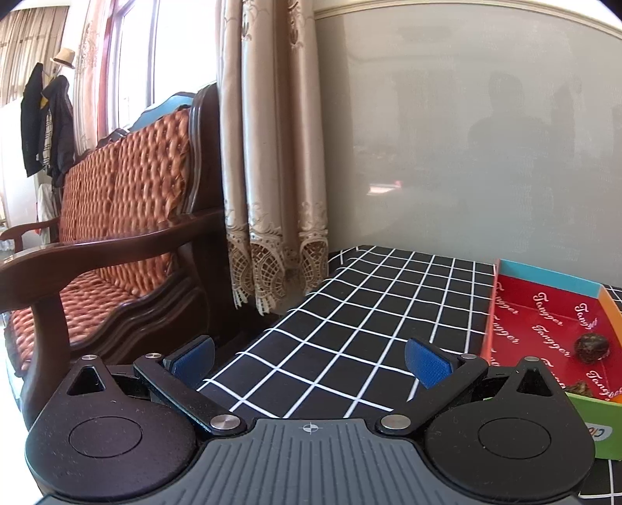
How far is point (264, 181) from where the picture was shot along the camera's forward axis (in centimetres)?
51.6

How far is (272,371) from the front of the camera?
0.244 metres

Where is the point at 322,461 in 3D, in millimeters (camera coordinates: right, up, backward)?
(2, -38, -49)

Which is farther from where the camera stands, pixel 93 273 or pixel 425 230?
pixel 93 273

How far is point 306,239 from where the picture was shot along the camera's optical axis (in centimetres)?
59.5

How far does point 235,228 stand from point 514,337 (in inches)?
19.75

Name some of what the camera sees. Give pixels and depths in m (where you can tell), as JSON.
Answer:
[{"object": "woven orange cushion", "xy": [124, 202], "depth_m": 0.763}, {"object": "small dark round fruit", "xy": [592, 344]}]

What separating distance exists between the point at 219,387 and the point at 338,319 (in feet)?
0.504

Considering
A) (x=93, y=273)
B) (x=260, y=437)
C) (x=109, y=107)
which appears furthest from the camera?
(x=109, y=107)

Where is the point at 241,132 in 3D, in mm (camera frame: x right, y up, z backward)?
(-132, 257, -496)

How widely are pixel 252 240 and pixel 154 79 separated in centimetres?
106.4

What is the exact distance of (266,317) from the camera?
644mm

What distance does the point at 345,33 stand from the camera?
47.4 centimetres

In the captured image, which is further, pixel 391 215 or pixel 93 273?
pixel 93 273

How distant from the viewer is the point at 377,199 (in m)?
0.580

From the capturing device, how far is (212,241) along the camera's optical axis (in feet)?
2.064

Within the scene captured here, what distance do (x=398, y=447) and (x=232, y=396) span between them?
0.633 ft

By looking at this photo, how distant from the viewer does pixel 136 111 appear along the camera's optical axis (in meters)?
1.089
